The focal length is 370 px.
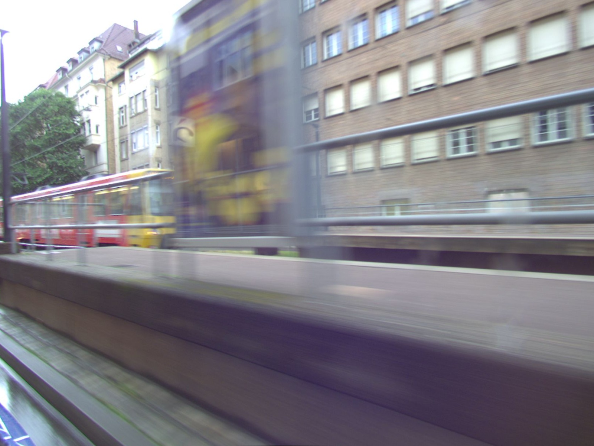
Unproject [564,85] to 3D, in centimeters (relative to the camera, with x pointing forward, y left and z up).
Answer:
(139, -98, 49)

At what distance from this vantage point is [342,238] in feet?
6.61

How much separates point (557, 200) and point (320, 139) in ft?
3.62

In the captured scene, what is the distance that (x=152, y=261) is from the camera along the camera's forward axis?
15.9ft

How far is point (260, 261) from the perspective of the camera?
13619 mm

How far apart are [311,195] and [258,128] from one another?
523mm

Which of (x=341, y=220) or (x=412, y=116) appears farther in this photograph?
(x=341, y=220)

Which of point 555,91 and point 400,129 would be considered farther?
point 400,129

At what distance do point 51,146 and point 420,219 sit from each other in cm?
4498

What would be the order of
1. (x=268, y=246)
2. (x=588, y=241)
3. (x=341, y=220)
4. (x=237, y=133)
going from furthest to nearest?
(x=268, y=246) → (x=588, y=241) → (x=237, y=133) → (x=341, y=220)

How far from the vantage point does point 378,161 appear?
5.99 ft

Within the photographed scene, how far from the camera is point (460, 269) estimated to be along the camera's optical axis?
3407 millimetres

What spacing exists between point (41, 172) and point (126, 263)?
132 feet

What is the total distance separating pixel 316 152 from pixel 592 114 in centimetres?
127

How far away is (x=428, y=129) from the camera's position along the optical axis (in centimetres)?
175

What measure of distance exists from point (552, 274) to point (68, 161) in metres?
43.6

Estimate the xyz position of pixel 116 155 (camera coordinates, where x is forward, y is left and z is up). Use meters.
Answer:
(39.37, 19.52, 7.14)

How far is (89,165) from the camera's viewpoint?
43960 mm

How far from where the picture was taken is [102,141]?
136 feet

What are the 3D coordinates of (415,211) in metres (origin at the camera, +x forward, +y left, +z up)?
(1.74, -0.55, 0.05)

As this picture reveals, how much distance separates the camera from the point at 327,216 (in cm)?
207

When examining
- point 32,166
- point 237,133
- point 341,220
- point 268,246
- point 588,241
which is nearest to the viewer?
point 341,220

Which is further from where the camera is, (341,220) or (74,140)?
(74,140)
